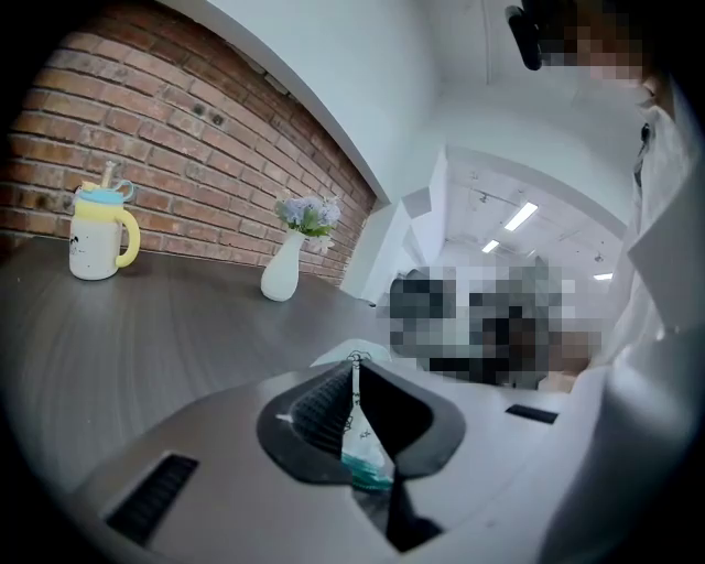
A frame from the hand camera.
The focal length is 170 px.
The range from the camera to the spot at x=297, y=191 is 26.3 inches.
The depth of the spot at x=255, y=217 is 22.2 inches.
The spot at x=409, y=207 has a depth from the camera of 49.8 inches.
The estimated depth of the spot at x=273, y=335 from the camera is 11.8 inches.
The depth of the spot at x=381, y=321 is 26.1 inches.
